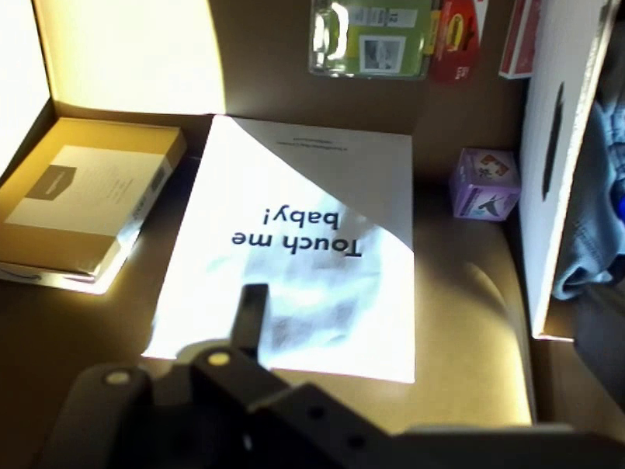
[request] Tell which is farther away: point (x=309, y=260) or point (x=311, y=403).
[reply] Point (x=309, y=260).
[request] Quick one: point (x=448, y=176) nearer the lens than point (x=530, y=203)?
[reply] No.
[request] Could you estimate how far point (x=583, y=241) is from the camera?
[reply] Roughly 18.4 in.
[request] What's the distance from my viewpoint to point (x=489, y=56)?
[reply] Roughly 23.8 in.
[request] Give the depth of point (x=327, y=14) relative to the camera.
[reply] Roughly 22.7 in.
